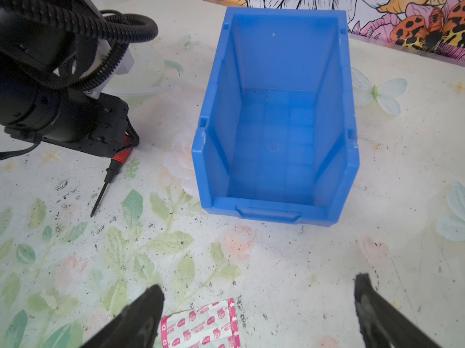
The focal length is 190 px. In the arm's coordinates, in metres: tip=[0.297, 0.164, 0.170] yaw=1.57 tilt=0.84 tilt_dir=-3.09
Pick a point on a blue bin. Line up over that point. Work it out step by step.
Blue bin: pixel (276, 154)
Where the gripper would land: (263, 275)
Offset right in the image ≈ 0.022 m
Offset up in the image ≈ 0.161 m
Image right, in the arm's axes = (cos(yaw), sin(yaw)) = (cos(1.57), sin(1.57)) = (0.001, 1.000)
Image up, in the arm's axes = (-sin(yaw), cos(yaw)) = (-1.000, 0.001)
Move = offset right × image right + offset up × image up = 0.022 × (0.001, 1.000) + 0.161 × (-1.000, 0.001) = (-0.161, 0.022) m
New position = tip + move = (0.297, 0.164) + (-0.161, 0.022) = (0.136, 0.186) m
Distance to move = √((-0.161)² + 0.022²) = 0.162 m
Lined up before moving (within 0.02 m)? 0.162 ≥ 0.02, so no
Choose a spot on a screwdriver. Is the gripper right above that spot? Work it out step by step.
Screwdriver: pixel (116, 169)
Where the gripper would land: (263, 275)
Offset right in the image ≈ -0.222 m
Offset up in the image ≈ 0.139 m
Image right, in the arm's axes = (cos(yaw), sin(yaw)) = (cos(1.57), sin(1.57)) = (0.001, 1.000)
Image up, in the arm's axes = (-sin(yaw), cos(yaw)) = (-1.000, 0.001)
Move = offset right × image right + offset up × image up = -0.222 × (0.001, 1.000) + 0.139 × (-1.000, 0.001) = (-0.139, -0.222) m
New position = tip + move = (0.297, 0.164) + (-0.139, -0.222) = (0.158, -0.058) m
Distance to move = √((-0.139)² + (-0.222)²) = 0.262 m
Lined up (within 0.02 m)? 0.262 ≥ 0.02, so no
